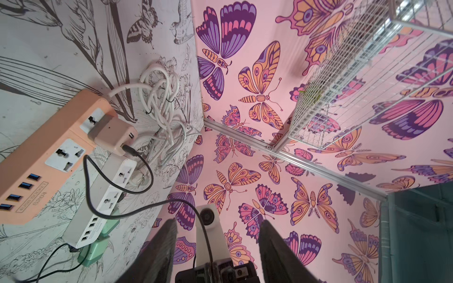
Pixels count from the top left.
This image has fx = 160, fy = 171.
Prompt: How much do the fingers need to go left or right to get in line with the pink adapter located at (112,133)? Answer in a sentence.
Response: The horizontal offset in the image from the tool tip to the pink adapter located at (112,133) is 14.4 centimetres left.

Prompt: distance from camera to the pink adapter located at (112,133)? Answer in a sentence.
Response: From where the picture was taken, the pink adapter located at (112,133) is about 21.5 centimetres away.

